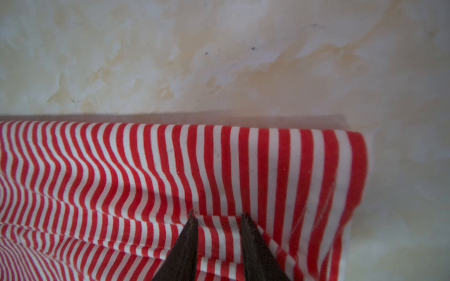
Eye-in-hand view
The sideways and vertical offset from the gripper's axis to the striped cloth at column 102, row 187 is 3 inches to the left and 0 inches up.
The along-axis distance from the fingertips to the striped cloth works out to 1 inch.
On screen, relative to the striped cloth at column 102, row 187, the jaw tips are lower.
